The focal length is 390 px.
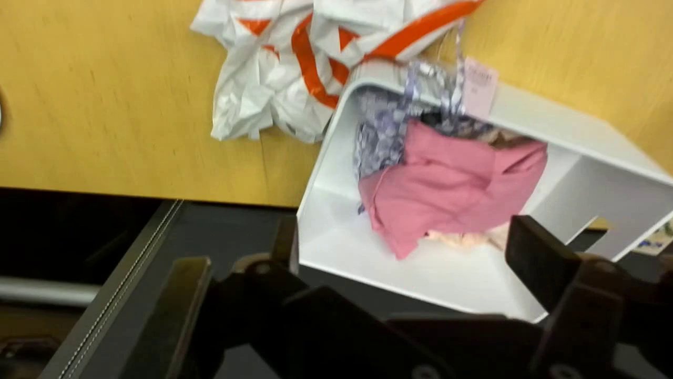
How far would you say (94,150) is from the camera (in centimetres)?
64.7

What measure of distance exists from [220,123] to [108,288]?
0.32 m

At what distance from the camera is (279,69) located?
464 mm

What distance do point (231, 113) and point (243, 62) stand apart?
66mm

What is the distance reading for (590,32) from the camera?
455 millimetres

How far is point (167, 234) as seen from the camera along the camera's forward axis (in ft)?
2.30

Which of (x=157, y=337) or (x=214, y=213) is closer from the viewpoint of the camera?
(x=157, y=337)

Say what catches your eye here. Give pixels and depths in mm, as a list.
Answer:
- lavender patterned garment (380, 132): 506 mm

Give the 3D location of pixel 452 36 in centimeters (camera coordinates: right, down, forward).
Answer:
(14.1, -19.0, 47.4)

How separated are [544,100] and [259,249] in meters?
0.50

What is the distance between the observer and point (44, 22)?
1.713 feet

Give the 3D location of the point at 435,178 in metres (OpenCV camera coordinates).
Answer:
(0.118, -0.015, 0.462)

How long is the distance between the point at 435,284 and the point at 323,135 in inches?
10.72

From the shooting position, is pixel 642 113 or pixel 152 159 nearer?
pixel 642 113

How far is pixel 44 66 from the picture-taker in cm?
56.3

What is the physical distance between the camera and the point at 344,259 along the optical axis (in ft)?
1.82

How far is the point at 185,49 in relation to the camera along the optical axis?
0.53 m

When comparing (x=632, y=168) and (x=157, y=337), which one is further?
(x=632, y=168)
